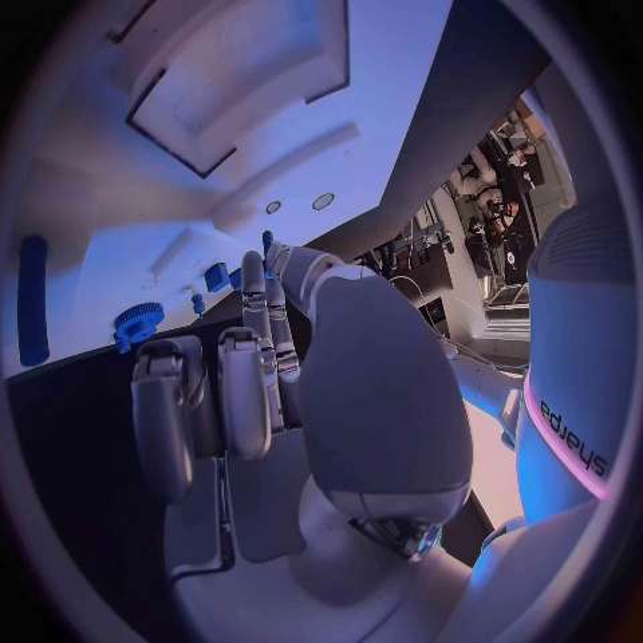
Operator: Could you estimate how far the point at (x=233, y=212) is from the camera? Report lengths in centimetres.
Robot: 11.0 centimetres.
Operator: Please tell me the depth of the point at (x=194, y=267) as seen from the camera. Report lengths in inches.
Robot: 5.6 inches.
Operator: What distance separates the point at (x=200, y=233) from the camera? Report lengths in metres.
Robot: 0.111 metres.
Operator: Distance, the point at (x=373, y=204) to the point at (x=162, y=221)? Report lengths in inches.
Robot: 9.6 inches.
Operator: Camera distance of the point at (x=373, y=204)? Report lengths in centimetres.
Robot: 22.9 centimetres.
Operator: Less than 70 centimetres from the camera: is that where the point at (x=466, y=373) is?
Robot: Yes.
